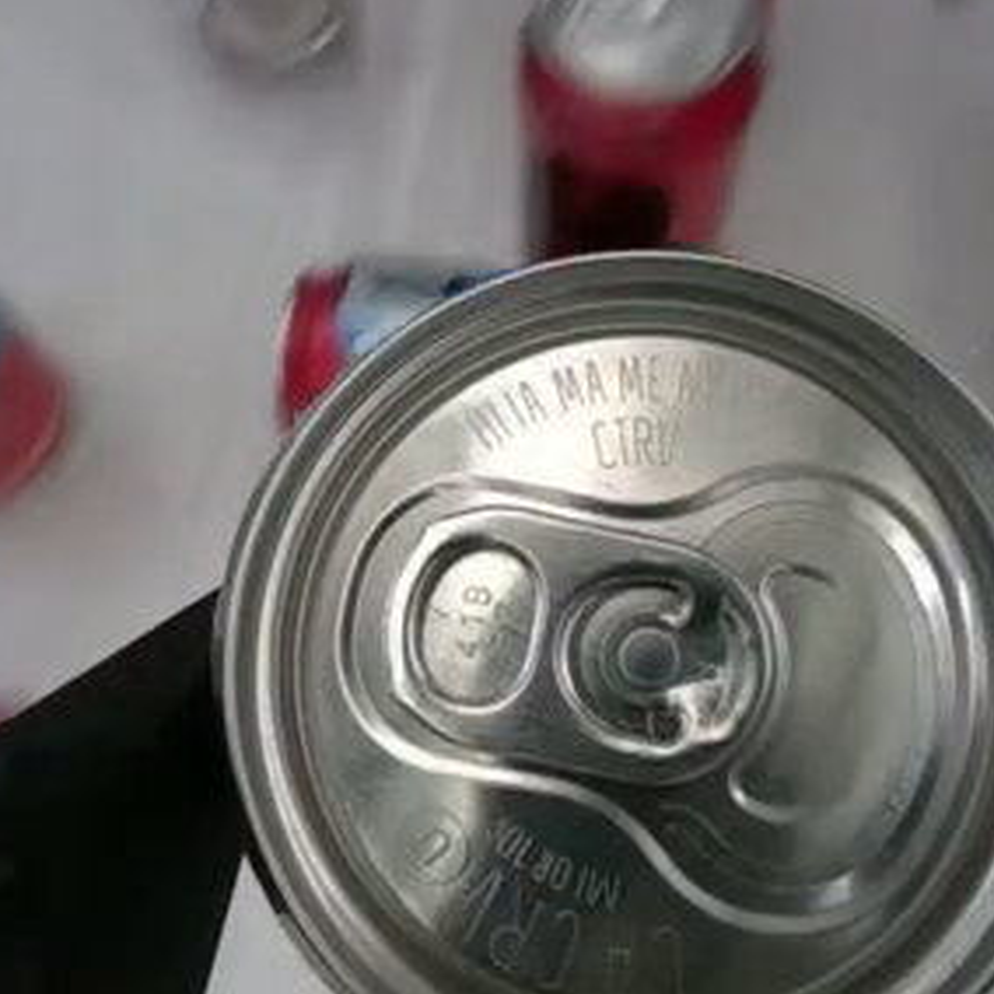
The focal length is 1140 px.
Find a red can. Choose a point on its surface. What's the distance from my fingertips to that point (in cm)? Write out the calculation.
Where the fingertips would meet: at (576, 631), depth ≈ 11.0 cm
Red can: at (645, 71), depth ≈ 27.4 cm
Forward = object depth - fingertip depth = 27.4 - 11.0 = 16.4 cm
Right of the fingertips ≈ 3.2 cm
Down from the fingertips ≈ -10.7 cm
Straight-line distance = sqrt(forward^2 + right^2 + down^2) = sqrt(16.4^2 + 3.2^2 + (-10.7)^2) = 19.8 cm
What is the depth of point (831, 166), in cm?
40.3
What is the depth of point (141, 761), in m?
0.071
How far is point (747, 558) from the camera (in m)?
0.077
